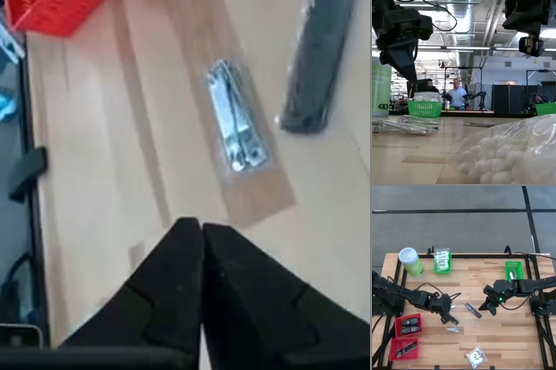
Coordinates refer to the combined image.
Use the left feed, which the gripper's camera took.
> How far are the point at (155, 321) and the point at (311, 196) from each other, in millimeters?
249 mm.
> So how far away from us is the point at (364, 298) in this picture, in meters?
0.27 m.
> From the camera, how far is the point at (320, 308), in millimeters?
70 mm.
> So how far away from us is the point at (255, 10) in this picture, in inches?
14 in.
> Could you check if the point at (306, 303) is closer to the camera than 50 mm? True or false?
False.
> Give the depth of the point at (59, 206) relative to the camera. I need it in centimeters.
45 cm.
